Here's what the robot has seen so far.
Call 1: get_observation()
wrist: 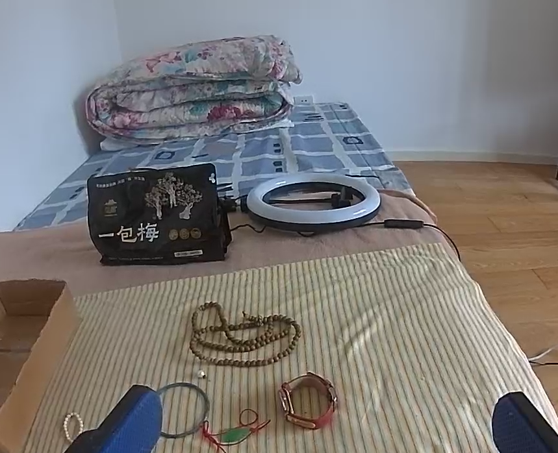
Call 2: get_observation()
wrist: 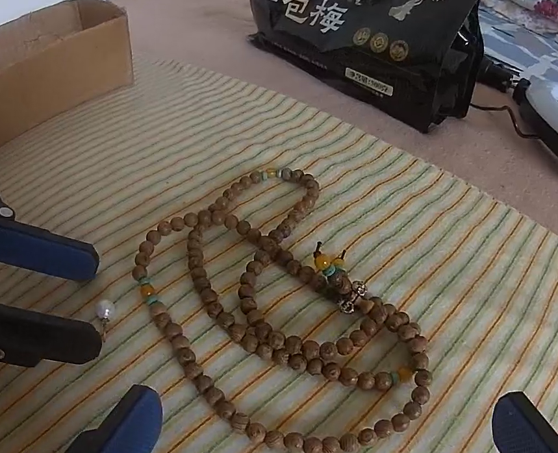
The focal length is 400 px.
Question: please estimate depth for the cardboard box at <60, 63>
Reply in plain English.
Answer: The cardboard box at <60, 63> sits about 25.2cm away.

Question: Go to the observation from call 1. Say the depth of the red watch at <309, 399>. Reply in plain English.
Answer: Estimated at 38.4cm.

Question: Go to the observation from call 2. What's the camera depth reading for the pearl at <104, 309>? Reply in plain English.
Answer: Close to 15.3cm.

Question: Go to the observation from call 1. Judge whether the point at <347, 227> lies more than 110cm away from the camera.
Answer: no

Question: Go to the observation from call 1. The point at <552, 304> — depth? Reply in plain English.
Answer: It's roughly 91.3cm from the lens.

